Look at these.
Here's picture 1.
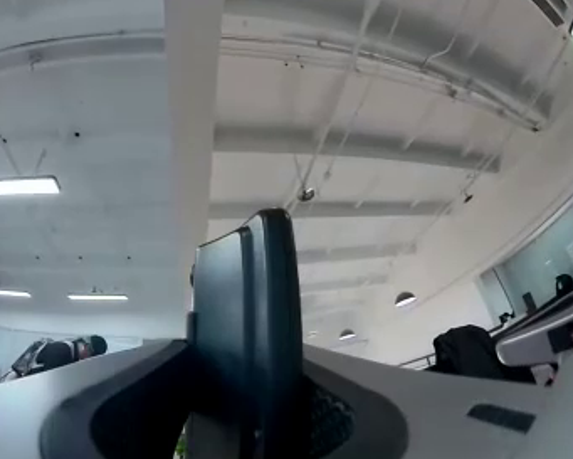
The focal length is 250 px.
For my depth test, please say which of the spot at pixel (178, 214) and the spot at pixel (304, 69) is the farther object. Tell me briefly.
Farther: the spot at pixel (304, 69)
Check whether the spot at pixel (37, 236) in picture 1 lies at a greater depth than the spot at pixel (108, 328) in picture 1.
no
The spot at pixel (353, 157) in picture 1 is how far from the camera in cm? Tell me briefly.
Roughly 348 cm from the viewpoint.
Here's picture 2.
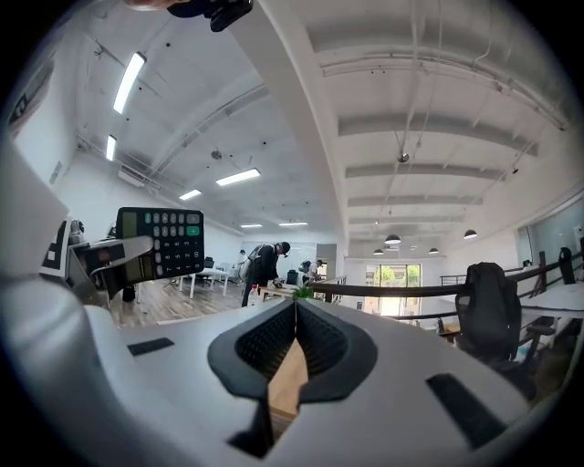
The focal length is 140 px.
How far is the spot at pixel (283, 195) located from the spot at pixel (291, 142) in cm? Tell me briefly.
roughly 246 cm
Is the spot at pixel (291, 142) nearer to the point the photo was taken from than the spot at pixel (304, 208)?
yes
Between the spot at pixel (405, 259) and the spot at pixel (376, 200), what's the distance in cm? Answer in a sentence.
It comes to 414 cm.
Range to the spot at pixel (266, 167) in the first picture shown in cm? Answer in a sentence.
I'd estimate 358 cm.
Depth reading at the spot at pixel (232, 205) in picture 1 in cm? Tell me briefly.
Depth: 416 cm.
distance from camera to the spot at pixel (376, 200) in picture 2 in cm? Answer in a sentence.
It's about 444 cm away.
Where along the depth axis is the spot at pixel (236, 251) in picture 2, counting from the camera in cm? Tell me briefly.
Estimated at 728 cm.
